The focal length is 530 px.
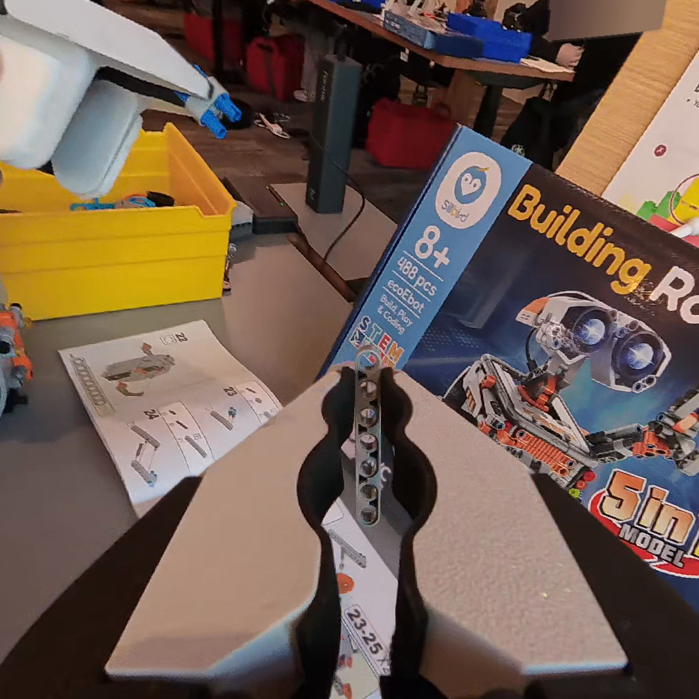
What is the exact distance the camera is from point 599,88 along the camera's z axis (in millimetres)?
2483

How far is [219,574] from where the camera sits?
0.242ft

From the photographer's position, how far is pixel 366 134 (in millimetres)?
3473

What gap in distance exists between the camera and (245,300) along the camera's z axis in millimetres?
565

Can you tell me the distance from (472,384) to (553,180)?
0.393 ft

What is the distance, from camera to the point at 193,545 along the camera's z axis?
0.259ft

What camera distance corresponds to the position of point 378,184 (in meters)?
2.99

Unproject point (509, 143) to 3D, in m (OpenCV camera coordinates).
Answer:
(0.772, -0.961, 2.633)

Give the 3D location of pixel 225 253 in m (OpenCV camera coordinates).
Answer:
(-0.116, -0.086, 0.525)

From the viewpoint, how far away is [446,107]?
337.0cm

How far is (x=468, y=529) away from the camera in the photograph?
0.261 ft

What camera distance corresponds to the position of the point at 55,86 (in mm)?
199

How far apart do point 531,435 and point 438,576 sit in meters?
0.23

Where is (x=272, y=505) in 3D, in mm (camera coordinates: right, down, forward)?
(-13, 27, 86)

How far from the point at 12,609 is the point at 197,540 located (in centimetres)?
27.9
